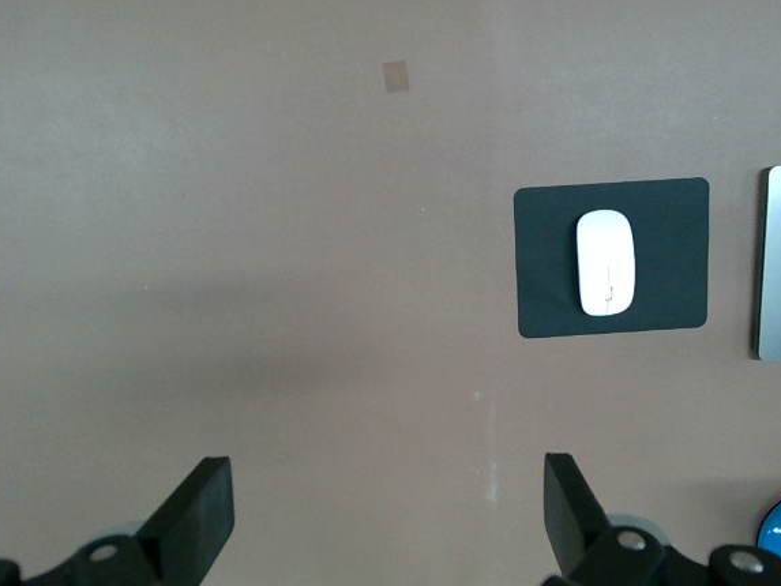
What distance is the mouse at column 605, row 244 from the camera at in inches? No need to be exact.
21 inches.
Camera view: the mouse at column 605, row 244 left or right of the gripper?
Right.
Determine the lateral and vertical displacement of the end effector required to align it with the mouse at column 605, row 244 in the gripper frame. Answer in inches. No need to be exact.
Right: 8 inches / up: 2 inches.
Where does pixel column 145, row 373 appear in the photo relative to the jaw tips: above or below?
Above.
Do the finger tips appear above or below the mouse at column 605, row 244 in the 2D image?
Below.
